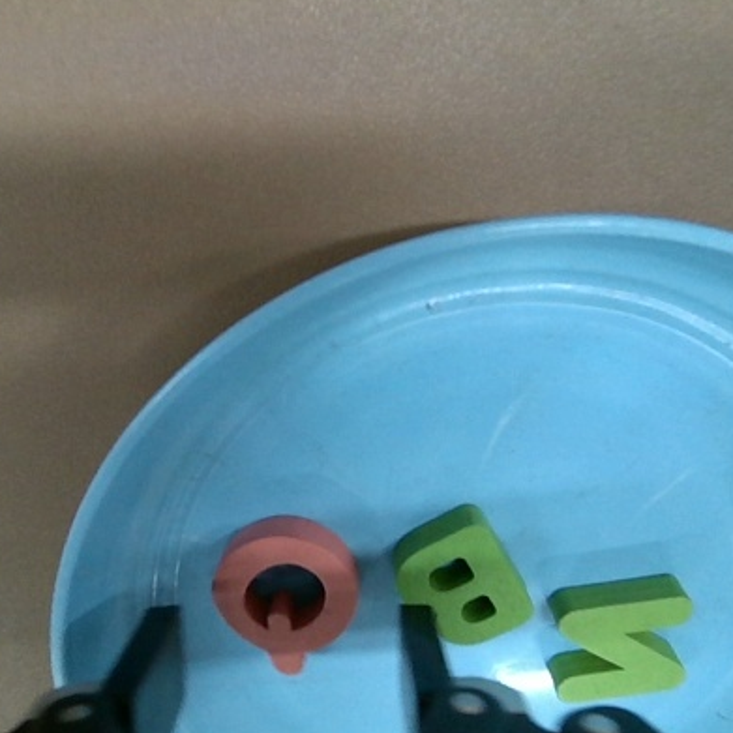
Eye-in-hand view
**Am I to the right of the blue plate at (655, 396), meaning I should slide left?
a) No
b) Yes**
a) No

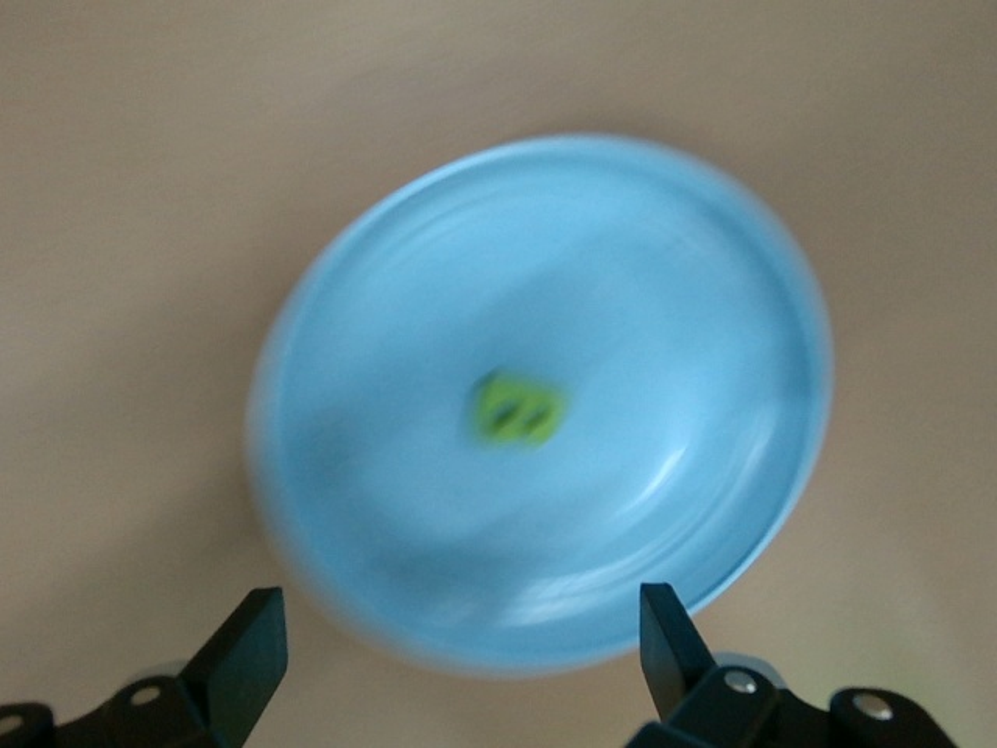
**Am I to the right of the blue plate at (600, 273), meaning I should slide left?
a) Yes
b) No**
b) No

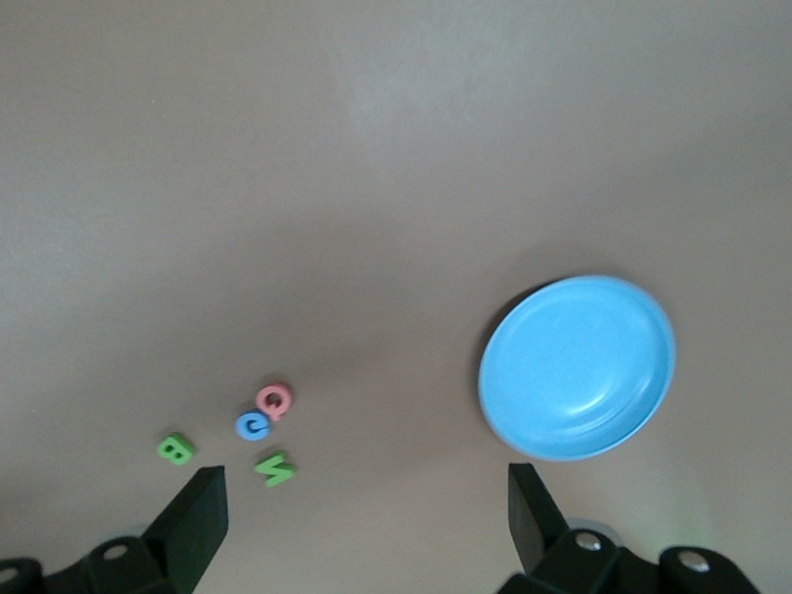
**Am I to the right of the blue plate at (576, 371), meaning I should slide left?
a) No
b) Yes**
a) No

